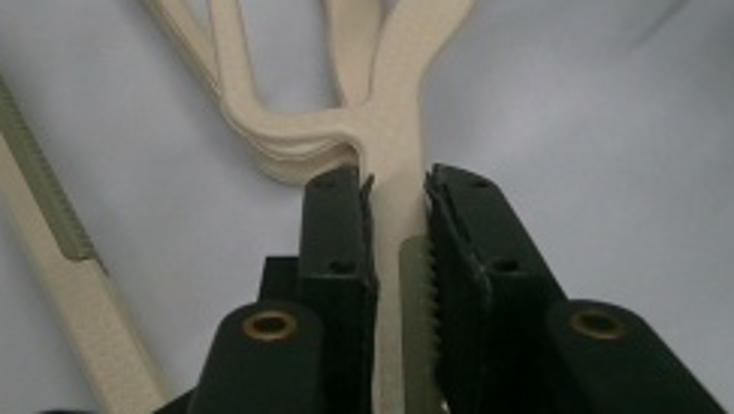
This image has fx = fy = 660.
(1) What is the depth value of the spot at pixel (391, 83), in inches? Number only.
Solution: 4.3
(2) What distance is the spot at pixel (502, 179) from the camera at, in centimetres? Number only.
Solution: 18.4
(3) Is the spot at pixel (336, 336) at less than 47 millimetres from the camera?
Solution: No.
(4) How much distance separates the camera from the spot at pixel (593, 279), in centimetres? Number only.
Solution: 17.6
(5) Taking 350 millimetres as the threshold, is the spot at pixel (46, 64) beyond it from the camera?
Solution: No.
